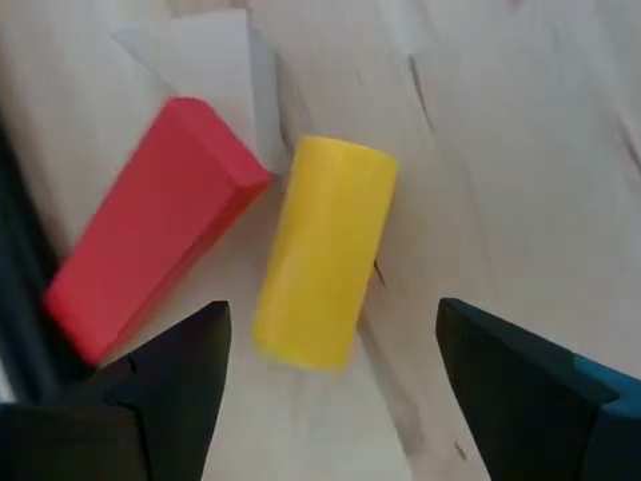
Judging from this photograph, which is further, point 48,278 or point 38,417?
point 48,278

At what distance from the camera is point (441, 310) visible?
0.350 ft

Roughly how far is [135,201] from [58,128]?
0.224 ft

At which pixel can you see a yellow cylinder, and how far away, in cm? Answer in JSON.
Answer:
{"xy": [325, 250], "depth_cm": 11.2}

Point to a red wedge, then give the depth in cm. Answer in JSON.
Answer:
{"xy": [148, 227], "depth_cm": 11.1}

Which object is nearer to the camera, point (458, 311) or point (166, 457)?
point (166, 457)

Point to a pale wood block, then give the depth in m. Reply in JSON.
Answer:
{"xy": [208, 67], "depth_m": 0.111}

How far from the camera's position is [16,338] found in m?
0.138

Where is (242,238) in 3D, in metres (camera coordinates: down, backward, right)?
(-0.001, -0.142, -0.026)

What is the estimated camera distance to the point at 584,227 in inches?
5.06

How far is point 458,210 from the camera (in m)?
0.133

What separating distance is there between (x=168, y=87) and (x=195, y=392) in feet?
0.263

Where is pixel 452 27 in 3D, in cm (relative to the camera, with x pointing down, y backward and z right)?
(-6.3, -13.1, 3.9)

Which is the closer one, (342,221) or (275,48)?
(342,221)

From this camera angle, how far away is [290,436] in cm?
14.3

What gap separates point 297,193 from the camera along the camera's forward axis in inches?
4.51

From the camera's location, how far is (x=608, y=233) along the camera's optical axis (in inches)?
5.03

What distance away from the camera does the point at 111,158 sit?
0.148 meters

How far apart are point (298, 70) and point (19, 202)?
109mm

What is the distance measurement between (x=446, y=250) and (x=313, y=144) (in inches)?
2.10
